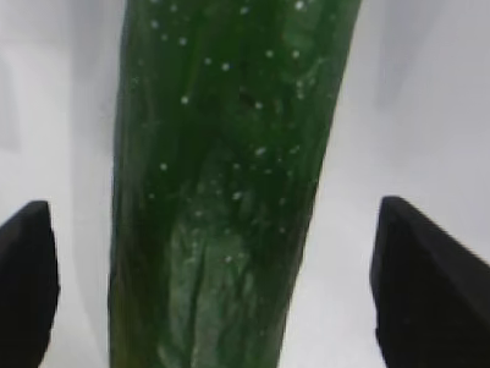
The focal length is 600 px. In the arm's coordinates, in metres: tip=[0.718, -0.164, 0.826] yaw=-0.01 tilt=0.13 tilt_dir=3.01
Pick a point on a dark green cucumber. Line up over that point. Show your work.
Dark green cucumber: at (237, 125)
Spot straight below the gripper: (210, 240)
Offset right in the picture ~ 0.006 m
Offset up in the picture ~ 0.029 m
Picture right, in the arm's axes = (cos(yaw), sin(yaw)) = (cos(-0.01), sin(-0.01)) = (1.000, -0.010)
Picture up, in the arm's axes = (-sin(yaw), cos(yaw)) = (0.010, 1.000)
Move = offset right * picture right + offset up * picture up = 0.006 * (1.000, -0.010) + 0.029 * (0.010, 1.000) = (0.006, 0.029) m
New position = tip + move = (0.718, -0.164) + (0.006, 0.029) = (0.724, -0.135) m
Distance to move = sqrt(0.006**2 + 0.029**2) = 0.030 m
Lined up already (within 0.02 m)? 0.030 >= 0.02, so no
